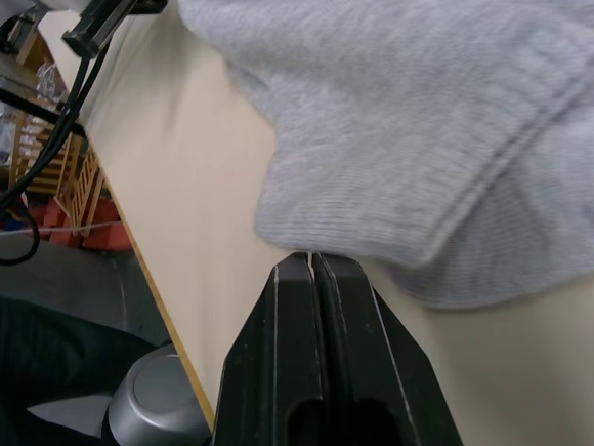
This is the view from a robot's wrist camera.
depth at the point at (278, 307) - 7 cm.
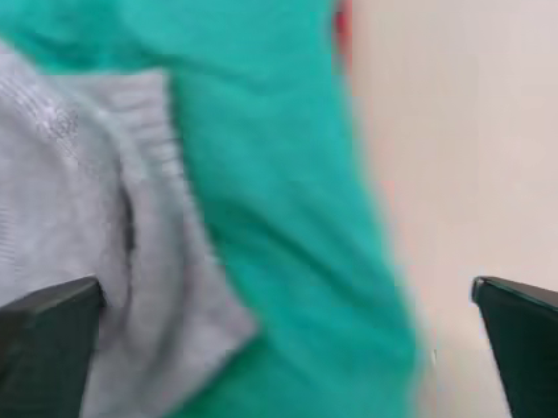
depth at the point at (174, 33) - 11 cm.
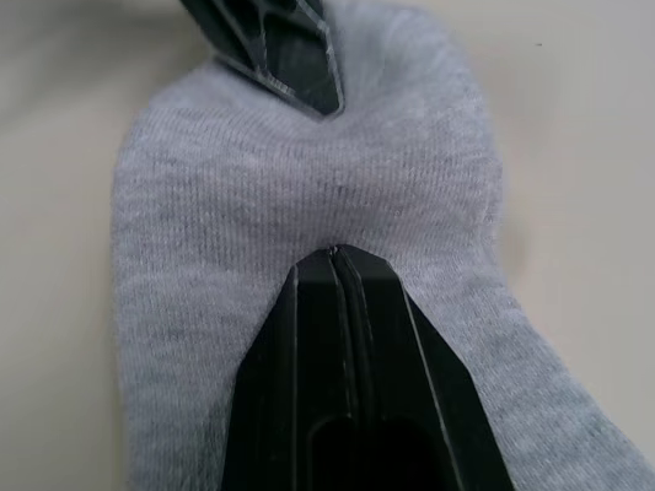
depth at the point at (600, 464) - 7 cm.
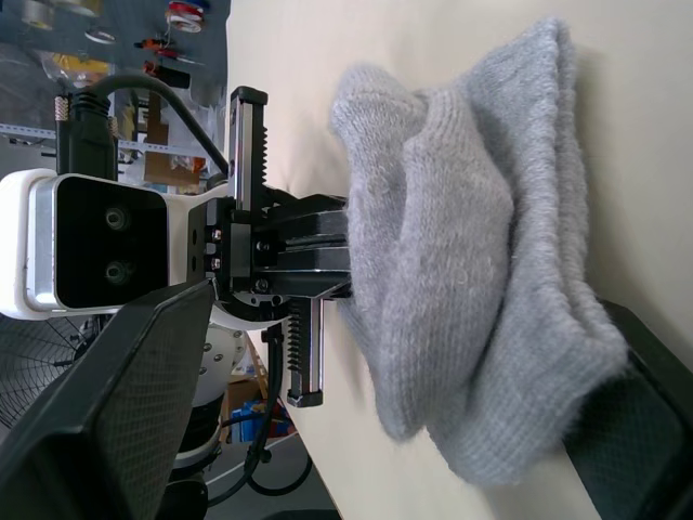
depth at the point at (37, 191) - 13 cm.
